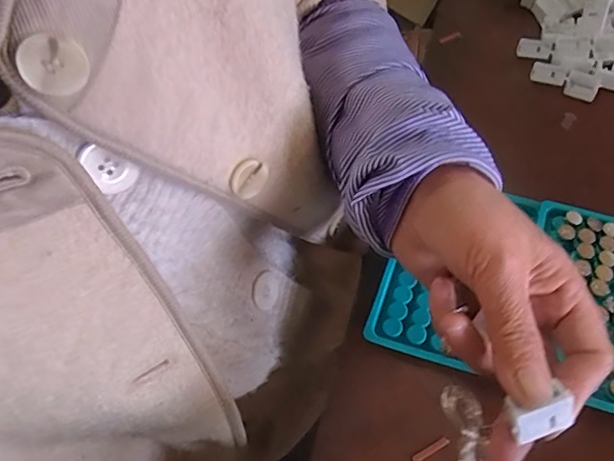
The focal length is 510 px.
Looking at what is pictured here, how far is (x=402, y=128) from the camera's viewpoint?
0.26 m

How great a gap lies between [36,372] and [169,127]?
113 mm

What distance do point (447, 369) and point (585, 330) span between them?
9.5 centimetres

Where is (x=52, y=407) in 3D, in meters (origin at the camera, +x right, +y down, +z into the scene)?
(-0.102, 0.073, 0.227)

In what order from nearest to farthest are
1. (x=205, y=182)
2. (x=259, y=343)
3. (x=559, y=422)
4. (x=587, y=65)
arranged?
1. (x=559, y=422)
2. (x=205, y=182)
3. (x=259, y=343)
4. (x=587, y=65)

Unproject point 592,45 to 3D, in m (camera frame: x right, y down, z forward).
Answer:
(0.236, -0.153, 0.391)

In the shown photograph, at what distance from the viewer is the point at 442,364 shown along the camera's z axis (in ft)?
0.98

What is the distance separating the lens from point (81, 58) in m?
0.21

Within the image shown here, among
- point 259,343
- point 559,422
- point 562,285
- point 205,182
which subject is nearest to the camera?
point 559,422

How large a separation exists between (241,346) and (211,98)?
14.6cm

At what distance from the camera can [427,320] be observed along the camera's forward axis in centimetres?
31.7

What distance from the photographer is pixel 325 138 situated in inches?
12.15

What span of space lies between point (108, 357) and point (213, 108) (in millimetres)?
122

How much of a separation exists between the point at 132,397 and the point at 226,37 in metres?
0.17

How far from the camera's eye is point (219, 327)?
307 millimetres

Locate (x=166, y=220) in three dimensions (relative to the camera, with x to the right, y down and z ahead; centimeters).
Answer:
(-6.7, -0.5, 26.5)

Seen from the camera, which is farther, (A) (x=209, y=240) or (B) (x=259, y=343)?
(B) (x=259, y=343)

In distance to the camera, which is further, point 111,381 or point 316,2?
point 316,2

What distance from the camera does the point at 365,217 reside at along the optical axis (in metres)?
0.28

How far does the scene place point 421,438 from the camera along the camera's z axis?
0.29m

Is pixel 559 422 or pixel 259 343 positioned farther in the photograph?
pixel 259 343

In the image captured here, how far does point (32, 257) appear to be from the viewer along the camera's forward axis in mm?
213

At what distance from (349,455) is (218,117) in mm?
201
